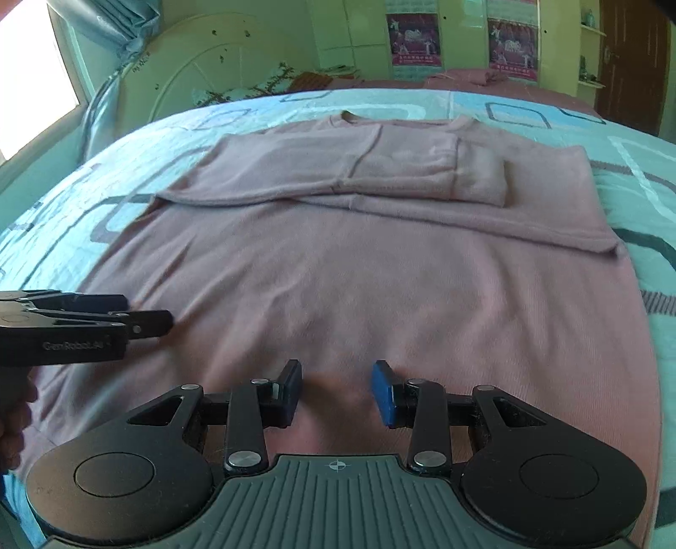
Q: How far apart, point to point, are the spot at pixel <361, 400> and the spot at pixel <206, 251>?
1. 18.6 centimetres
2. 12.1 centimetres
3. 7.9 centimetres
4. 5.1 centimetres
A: 1
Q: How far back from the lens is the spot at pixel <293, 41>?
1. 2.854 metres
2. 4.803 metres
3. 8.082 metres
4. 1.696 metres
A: 4
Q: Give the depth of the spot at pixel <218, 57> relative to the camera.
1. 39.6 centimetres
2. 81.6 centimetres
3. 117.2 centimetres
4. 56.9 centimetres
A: 3
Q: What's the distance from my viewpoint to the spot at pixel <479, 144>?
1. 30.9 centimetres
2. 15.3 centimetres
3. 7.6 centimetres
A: 1
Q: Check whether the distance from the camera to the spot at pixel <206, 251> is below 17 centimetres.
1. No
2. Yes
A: 1
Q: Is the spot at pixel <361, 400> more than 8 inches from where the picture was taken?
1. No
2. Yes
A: 1
